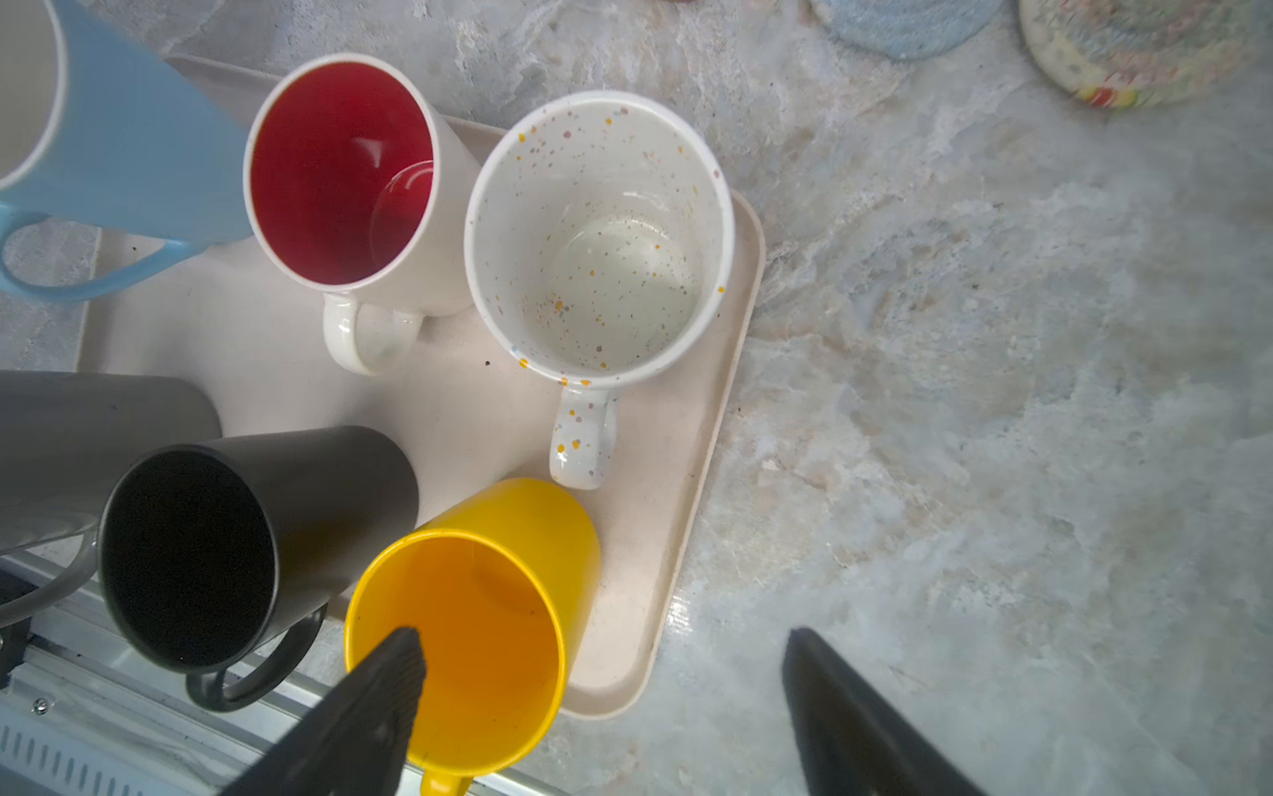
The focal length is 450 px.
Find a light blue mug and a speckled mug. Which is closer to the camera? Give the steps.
Light blue mug: pixel (121, 150), depth: about 18.4 cm
Speckled mug: pixel (599, 225), depth: about 23.3 cm
Compare the depths: 18.4 < 23.3
Closer: light blue mug
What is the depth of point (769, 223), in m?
0.232
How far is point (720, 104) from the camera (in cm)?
23.4
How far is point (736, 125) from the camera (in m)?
0.233
